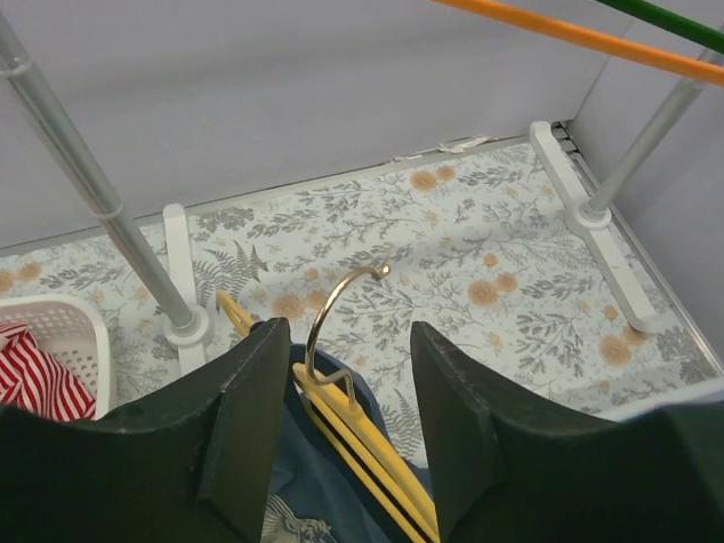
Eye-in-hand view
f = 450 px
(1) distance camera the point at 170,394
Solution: Roughly 8 cm.
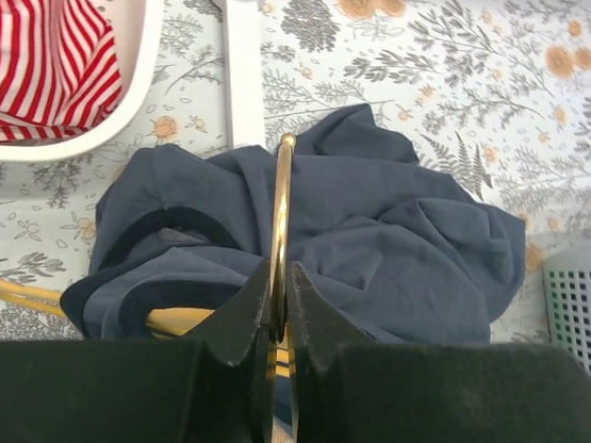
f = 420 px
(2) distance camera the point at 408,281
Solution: Roughly 33 cm.
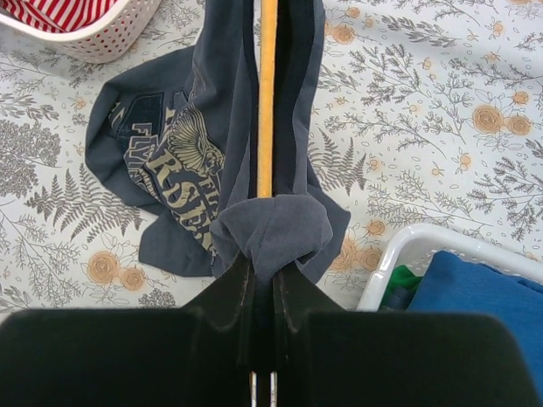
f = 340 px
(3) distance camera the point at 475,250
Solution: Roughly 31 cm.
